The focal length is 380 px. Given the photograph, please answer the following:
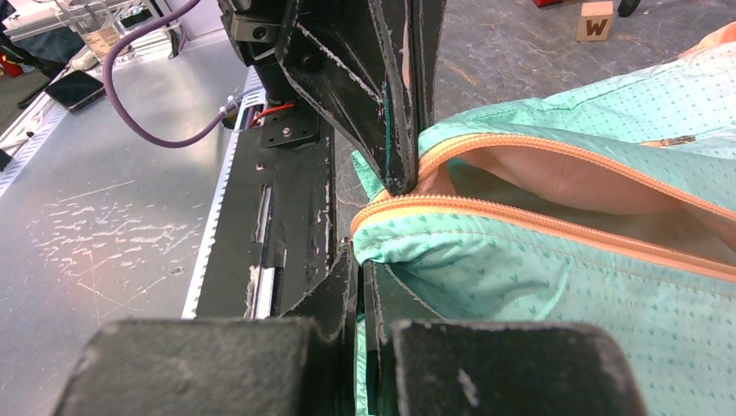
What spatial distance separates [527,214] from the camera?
120 millimetres

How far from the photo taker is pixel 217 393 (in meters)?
0.031

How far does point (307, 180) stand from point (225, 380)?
1.173 ft

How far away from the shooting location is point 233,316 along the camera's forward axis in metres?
0.297

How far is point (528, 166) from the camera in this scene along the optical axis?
5.87 inches

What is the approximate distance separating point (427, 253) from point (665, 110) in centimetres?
30.4

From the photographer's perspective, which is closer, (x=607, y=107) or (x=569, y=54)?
(x=607, y=107)

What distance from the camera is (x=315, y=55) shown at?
0.529 feet

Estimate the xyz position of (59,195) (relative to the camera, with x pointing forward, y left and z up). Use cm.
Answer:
(47.2, 39.0, 1.8)

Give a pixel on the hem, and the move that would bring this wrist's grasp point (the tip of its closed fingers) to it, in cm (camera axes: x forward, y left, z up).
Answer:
(434, 204), offset (-3.3, -2.3, 1.8)

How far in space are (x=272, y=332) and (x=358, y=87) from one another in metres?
0.130

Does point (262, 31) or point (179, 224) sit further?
point (179, 224)

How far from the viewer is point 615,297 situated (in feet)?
0.441

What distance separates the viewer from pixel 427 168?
0.454 feet

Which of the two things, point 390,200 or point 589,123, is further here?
point 589,123

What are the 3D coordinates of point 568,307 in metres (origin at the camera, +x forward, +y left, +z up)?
(0.126, -0.068, -0.033)

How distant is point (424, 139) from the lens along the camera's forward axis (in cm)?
13.9

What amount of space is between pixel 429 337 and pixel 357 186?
0.330m
